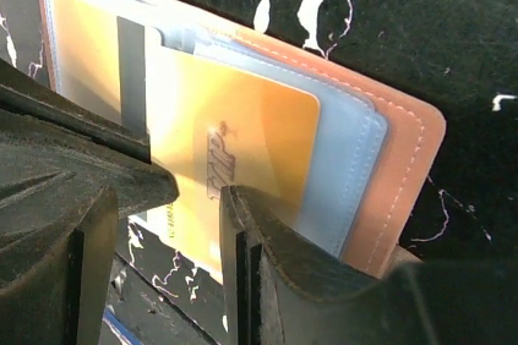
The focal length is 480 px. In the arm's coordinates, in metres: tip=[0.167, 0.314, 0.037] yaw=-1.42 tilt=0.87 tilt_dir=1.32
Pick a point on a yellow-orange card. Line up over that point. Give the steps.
Yellow-orange card: pixel (227, 125)
Where the gripper would land: (202, 173)
Offset right in the picture ≈ 0.008 m
Offset up in the picture ≈ 0.022 m
Picture right, in the arm's axes = (cos(yaw), sin(yaw)) = (cos(-1.42), sin(-1.42)) = (0.150, -0.989)
Picture up, in the arm's axes = (-sin(yaw), cos(yaw)) = (0.989, 0.150)
Move = offset right × picture right + offset up × picture up = 0.008 × (0.150, -0.989) + 0.022 × (0.989, 0.150) = (0.023, -0.005) m
Target = tip + move = (0.167, 0.314) + (0.023, -0.005) = (0.190, 0.309) m
Distance to move = √(0.023² + (-0.005)²) = 0.024 m
Lined up already (within 0.02 m)? 0.024 ≥ 0.02, so no
